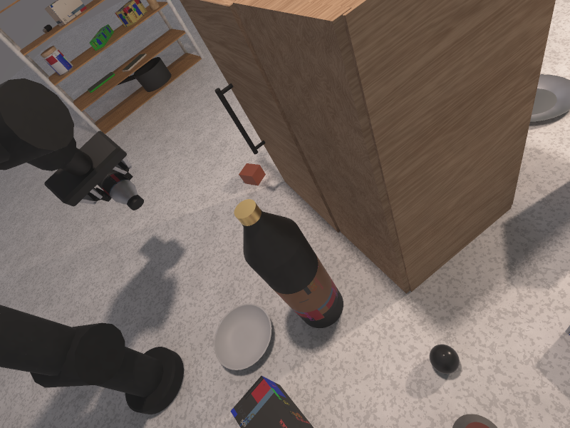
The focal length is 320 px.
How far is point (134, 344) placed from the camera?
0.73 meters

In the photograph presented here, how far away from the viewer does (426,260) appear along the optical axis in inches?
20.54

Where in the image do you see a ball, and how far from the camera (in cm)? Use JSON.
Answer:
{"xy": [444, 359], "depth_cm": 45.1}

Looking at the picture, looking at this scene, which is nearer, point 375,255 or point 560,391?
point 560,391

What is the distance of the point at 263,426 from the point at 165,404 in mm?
251

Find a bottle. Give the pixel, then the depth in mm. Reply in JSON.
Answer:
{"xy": [288, 265], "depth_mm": 424}

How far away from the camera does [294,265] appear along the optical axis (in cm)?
43.1

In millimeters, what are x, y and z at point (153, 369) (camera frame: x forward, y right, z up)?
(600, -248, -293)

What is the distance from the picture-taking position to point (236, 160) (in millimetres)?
1021

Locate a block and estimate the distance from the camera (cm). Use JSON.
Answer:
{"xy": [252, 174], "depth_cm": 87.8}

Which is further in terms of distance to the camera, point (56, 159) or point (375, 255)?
point (375, 255)

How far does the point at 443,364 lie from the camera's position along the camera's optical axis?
0.45m

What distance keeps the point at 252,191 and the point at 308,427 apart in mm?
584

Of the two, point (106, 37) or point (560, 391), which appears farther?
point (106, 37)

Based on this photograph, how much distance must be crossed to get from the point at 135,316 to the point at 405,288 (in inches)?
25.11

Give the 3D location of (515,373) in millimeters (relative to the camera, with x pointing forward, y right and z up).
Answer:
(442, 320, -221)

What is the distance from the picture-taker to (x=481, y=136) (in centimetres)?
40.0

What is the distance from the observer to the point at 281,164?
0.73 m

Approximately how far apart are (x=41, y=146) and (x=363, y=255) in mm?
547

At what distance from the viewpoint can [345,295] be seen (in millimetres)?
607
